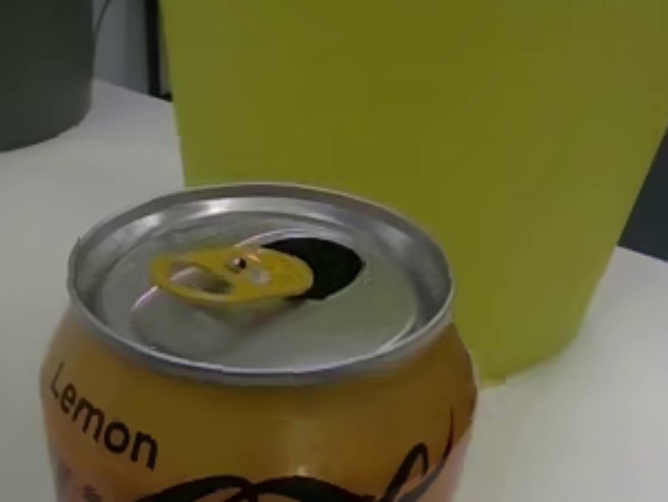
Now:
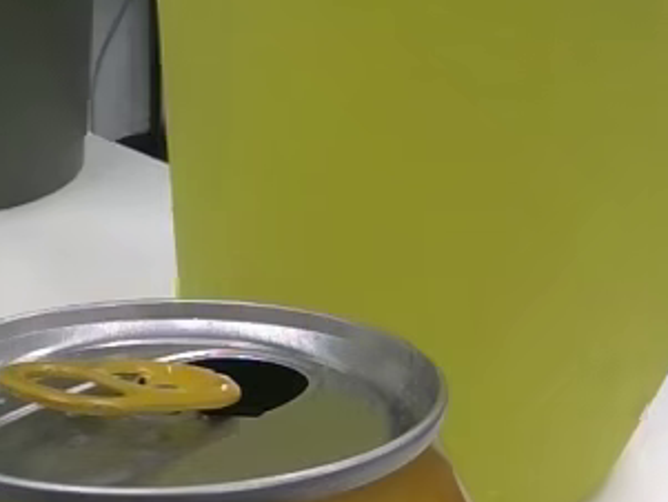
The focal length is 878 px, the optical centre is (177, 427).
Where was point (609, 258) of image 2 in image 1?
[541, 111]
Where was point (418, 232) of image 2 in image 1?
[377, 97]
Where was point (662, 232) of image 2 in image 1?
[584, 85]
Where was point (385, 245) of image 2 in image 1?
[351, 112]
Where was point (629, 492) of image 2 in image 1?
[588, 343]
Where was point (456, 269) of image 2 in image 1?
[412, 129]
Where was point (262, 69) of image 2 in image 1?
out of view
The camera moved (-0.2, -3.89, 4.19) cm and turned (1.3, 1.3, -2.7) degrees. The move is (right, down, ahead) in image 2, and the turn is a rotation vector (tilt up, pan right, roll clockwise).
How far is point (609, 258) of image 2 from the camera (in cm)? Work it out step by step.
Match in image 1: (541, 111)
Lens distortion: small
With the camera's turn undone = (541, 111) rotated by (-1.3, -1.3, 2.7) degrees = (529, 153)
Parallax in y = 153 - 258 = -105 px
Pixels from centre = 153 - 427 = -274 px
Depth = (focal length × move down - pixels from centre × move ahead) / parallax = (878 × (-3.89) - (-274) × 4.19) / (-105) = (-3415.42 - (-1148.06)) / (-105) = -2267.36 / (-105) = 21.6 cm
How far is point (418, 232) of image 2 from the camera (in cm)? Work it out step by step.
Match in image 1: (377, 97)
Lens distortion: small
With the camera's turn undone = (377, 97) rotated by (-1.3, -1.3, 2.7) degrees = (369, 130)
Parallax in y = 130 - 232 = -102 px
Pixels from centre = 130 - 427 = -297 px
Depth = (focal length × move down - pixels from centre × move ahead) / parallax = (878 × (-3.89) - (-297) × 4.19) / (-102) = (-3415.42 - (-1244.43)) / (-102) = -2170.99 / (-102) = 21.3 cm
